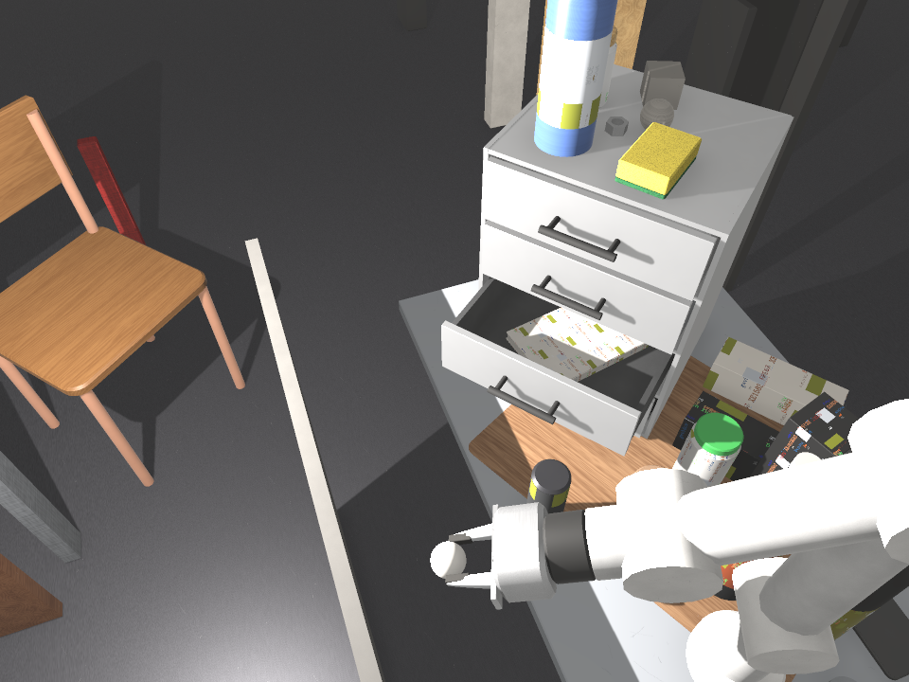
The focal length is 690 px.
| range to the sponge at [657, 160] (centimeters) | 81 |
| the box at [766, 382] z distance from camera (centimeters) | 109 |
| the point at [250, 362] depth (from camera) (centimeters) | 216 |
| the point at [657, 409] depth value (centimeters) | 104 |
| the block at [662, 81] distance from lens (centimeters) | 91 |
| spatial distance the block at [662, 81] to the box at [766, 382] (centimeters) | 50 |
